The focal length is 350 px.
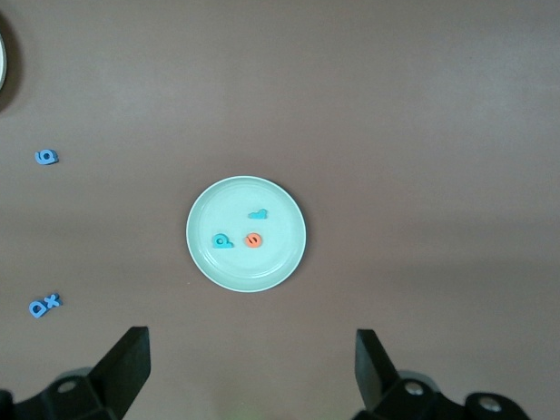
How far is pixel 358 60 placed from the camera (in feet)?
1.761

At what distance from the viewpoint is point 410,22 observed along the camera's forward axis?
521 mm

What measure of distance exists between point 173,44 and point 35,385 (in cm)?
70.9

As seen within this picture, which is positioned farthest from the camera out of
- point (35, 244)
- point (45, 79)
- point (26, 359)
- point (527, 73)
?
point (26, 359)

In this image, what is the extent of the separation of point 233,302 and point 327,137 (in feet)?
1.088

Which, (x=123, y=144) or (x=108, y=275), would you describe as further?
(x=108, y=275)

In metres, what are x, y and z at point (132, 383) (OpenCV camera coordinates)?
(-0.056, 0.066, 0.132)

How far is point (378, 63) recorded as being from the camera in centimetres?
53.6

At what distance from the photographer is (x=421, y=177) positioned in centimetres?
56.4

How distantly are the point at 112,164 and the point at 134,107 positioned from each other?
0.106 metres

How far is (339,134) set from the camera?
56.1 cm

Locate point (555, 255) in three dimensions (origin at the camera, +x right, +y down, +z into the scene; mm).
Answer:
(451, 74, 572)

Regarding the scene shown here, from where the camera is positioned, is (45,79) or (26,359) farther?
(26,359)

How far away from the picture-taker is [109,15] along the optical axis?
21.67 inches

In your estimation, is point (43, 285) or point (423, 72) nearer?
point (423, 72)

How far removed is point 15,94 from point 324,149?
528mm

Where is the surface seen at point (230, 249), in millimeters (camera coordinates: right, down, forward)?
(-84, 67, 606)

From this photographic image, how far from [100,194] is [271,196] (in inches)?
11.93

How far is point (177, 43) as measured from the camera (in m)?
0.552

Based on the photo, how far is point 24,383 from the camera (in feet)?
2.295

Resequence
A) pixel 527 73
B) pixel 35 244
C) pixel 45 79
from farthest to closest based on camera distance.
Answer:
pixel 35 244
pixel 45 79
pixel 527 73

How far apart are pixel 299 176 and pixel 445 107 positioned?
0.250 meters

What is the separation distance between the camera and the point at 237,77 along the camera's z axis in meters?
0.555
